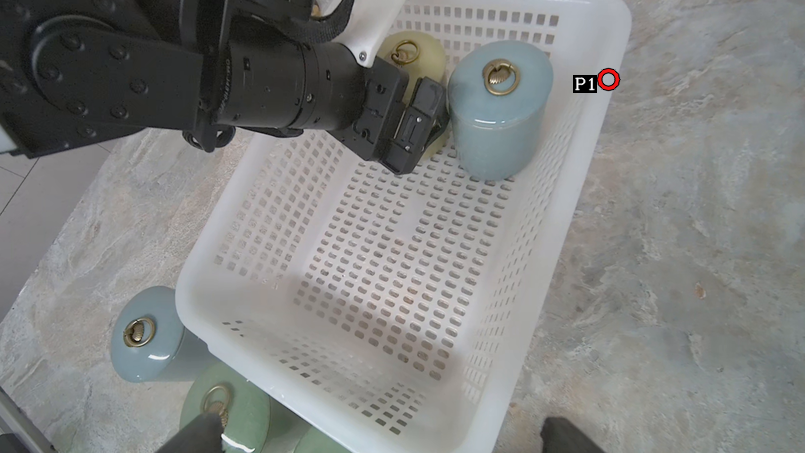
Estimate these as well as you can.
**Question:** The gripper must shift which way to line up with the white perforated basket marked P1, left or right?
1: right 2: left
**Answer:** 1

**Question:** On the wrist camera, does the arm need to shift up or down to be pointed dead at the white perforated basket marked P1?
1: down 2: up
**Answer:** 2

